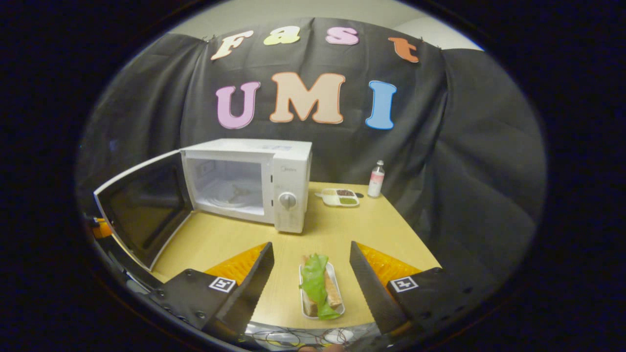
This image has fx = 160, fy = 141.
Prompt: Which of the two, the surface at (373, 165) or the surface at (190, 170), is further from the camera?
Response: the surface at (373, 165)

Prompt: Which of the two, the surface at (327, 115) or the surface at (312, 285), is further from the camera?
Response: the surface at (327, 115)

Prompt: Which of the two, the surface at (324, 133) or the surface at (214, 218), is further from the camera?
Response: the surface at (324, 133)

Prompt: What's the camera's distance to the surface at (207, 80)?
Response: 22 inches

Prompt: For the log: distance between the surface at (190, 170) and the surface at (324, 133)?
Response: 24 inches

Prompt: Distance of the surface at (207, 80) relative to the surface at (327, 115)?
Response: 31 inches

